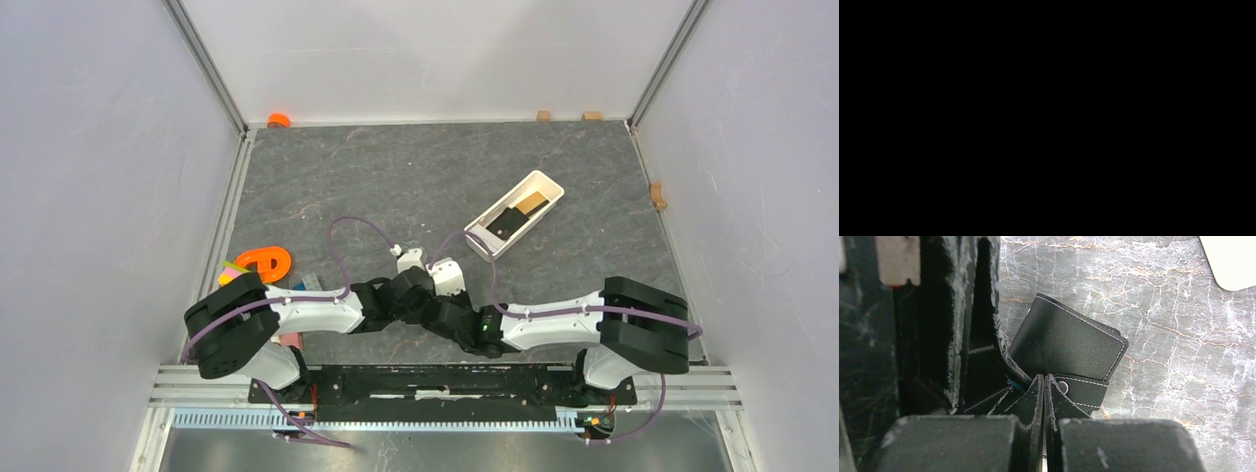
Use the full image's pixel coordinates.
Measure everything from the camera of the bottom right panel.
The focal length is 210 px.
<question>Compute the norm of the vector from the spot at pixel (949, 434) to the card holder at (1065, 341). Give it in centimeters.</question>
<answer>12.6 cm</answer>
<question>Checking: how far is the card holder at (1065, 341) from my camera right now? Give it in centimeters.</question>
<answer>15.3 cm</answer>
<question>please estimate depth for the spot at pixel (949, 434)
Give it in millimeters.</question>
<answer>33 mm</answer>
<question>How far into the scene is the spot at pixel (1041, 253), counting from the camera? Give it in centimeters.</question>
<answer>17.1 cm</answer>
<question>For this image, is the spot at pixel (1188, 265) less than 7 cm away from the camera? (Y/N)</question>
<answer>N</answer>
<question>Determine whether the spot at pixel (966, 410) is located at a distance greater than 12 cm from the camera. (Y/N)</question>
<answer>N</answer>
